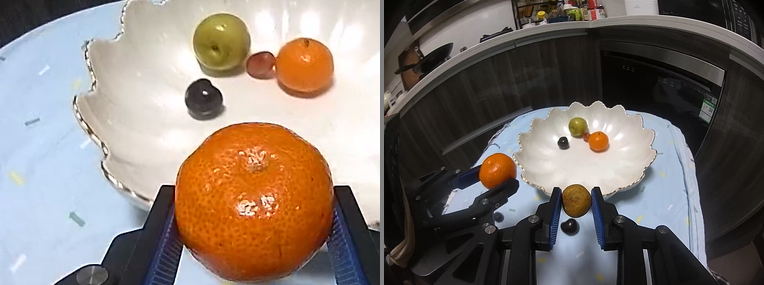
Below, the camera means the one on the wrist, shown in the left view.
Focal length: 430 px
Does the large mandarin near 254,201 stretch wider than 0.051 m? No.
Distance from the small reddish fruit near 260,63 to the dark purple fruit near 204,98? 0.058 m.
Looking at this photo, what's the depth of the large mandarin near 254,201? 0.097 m.
Please report the distance between the lens and the small reddish fruit near 260,63. 0.343 m.
